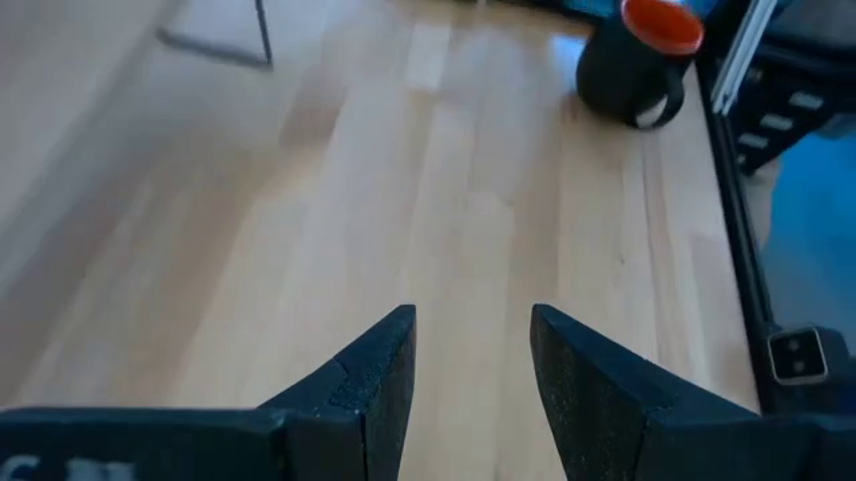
* **sideways alignment to the orange-red mug seen at column 641, row 60:** Right: 19.3 centimeters
* **fingers-to-orange-red mug seen at column 641, row 60 vertical offset, gripper frame:** Up: 8.2 centimeters
* **tool tip to the orange-red mug seen at column 641, row 60 along axis:** 35.9 centimeters
